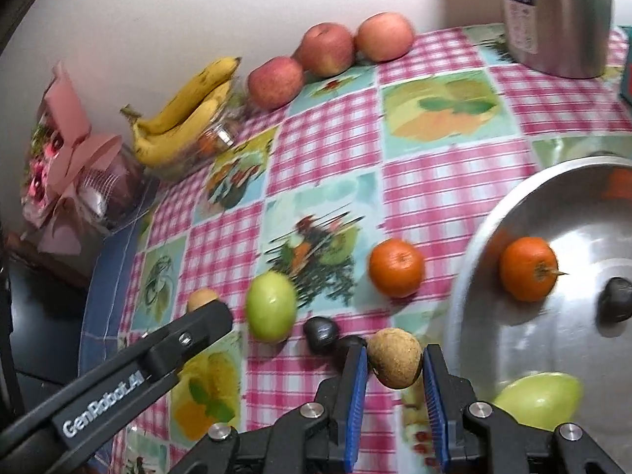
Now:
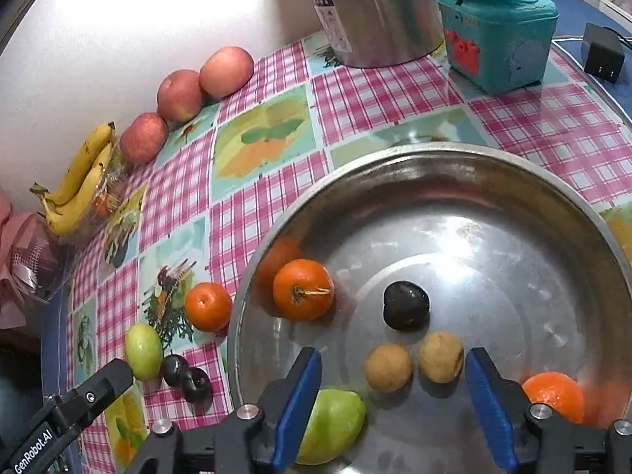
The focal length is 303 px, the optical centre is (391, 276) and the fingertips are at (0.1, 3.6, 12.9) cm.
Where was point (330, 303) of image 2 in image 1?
[552, 285]
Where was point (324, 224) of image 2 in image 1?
[547, 208]
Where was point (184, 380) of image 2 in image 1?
[338, 350]
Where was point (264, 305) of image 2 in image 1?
[487, 276]
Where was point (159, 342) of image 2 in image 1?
[295, 300]
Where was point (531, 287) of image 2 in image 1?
out of view
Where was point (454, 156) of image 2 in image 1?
out of view
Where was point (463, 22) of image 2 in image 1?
out of view
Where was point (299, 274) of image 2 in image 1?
[538, 251]
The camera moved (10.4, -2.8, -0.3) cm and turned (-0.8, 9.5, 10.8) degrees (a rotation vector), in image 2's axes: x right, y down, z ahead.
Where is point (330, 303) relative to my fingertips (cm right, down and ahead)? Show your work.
Same point in image 1: (552, 285)
Lens distortion: too large to triangulate
Estimated depth ~ 17.2 cm
Right of the camera = (x - centre x) * depth / focal length = (330 - 391) * 17.2 / 303 = -3.5 cm
Down from the camera = (y - centre y) * depth / focal length = (303 - 276) * 17.2 / 303 = 1.5 cm
Offset = (right, down, depth) - fingertips = (-3.5, 1.5, 17.2) - (0.1, 3.6, 12.9) = (-3.6, -2.1, 4.3) cm
Would closing now pinch that exact spot? no
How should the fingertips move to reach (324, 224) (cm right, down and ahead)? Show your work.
Same point in image 1: (547, 208)
Lens distortion: too large to triangulate
Estimated depth ~ 18.5 cm
Right of the camera ~ -4.2 cm
Down from the camera ~ -3.3 cm
Offset = (right, down, depth) - fingertips = (-4.2, -3.3, 18.5) - (0.1, 3.6, 12.9) = (-4.3, -6.9, 5.6) cm
Would closing now pinch that exact spot? no
